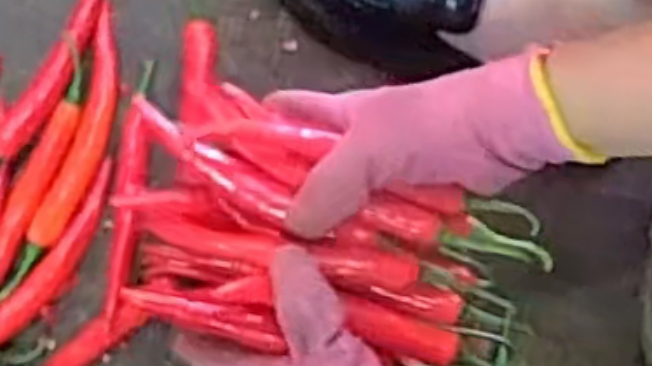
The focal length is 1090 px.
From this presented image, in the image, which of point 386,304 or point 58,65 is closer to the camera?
point 386,304

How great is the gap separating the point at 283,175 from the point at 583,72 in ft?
0.500

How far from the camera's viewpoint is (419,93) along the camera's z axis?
51.6cm

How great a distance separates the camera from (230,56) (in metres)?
0.671

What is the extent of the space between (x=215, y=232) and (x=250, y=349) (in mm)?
62

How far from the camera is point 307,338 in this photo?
1.625 ft

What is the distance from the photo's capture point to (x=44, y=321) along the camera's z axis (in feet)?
2.064

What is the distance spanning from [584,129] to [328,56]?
0.752 ft

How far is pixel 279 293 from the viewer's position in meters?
0.502

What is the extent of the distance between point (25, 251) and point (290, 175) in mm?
188

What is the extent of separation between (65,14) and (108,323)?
19.9 centimetres

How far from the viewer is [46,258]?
627 mm

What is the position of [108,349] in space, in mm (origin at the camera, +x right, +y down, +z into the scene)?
(-123, 94, 618)

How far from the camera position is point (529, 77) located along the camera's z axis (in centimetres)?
49.2

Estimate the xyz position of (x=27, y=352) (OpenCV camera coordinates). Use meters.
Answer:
(-0.172, 0.097, 0.621)

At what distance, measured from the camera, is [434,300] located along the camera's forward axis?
0.549 m

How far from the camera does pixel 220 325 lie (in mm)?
536

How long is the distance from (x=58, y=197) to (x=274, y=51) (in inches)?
6.31

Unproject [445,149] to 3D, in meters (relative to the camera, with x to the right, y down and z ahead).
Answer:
(0.055, -0.016, 0.508)
